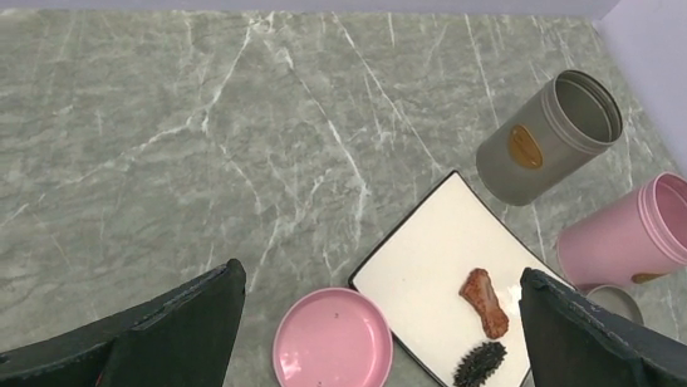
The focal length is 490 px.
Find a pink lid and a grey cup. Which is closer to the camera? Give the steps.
Pink lid: pixel (333, 344), depth ≈ 46.3 cm
Grey cup: pixel (557, 114), depth ≈ 53.5 cm
Compare the depths: 46.3 < 53.5
Closer: pink lid
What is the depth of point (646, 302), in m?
0.696
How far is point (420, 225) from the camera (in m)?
0.561
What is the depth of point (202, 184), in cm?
48.4
